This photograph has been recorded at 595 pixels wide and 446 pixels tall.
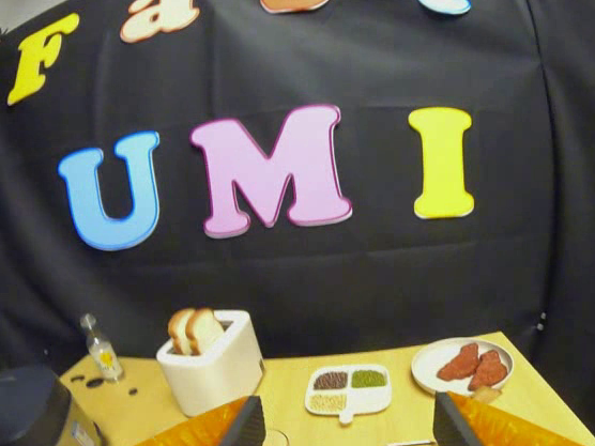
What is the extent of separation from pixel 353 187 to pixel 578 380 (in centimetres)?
89.3

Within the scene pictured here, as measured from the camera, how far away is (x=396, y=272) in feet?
2.672

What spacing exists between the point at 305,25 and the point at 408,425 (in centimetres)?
101.0

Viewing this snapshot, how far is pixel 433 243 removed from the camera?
80.6 cm

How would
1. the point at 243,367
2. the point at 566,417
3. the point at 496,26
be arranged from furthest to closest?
the point at 496,26, the point at 243,367, the point at 566,417

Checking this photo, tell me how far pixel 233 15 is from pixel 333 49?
286mm

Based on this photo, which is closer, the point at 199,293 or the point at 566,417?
the point at 566,417

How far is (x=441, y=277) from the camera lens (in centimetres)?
81.4

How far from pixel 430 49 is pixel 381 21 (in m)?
0.155

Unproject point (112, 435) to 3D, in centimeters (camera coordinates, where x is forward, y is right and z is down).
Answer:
(46.1, -37.6, 43.8)

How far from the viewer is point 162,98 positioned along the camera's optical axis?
755mm

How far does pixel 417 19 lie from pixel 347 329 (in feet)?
3.174

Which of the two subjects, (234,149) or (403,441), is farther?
(234,149)

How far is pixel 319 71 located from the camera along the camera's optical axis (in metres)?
0.766

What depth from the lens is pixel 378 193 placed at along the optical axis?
79.5cm

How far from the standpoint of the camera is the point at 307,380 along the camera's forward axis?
63.0cm

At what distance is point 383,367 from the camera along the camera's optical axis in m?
0.613

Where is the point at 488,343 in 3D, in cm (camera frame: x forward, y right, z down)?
(59.5, 39.4, 28.3)

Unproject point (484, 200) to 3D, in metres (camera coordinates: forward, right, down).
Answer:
(0.790, 0.475, -0.074)

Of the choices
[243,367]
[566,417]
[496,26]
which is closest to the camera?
[566,417]

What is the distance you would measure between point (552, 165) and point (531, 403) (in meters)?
0.744

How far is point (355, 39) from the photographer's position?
0.755 metres

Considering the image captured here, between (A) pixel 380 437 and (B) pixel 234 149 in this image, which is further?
(B) pixel 234 149
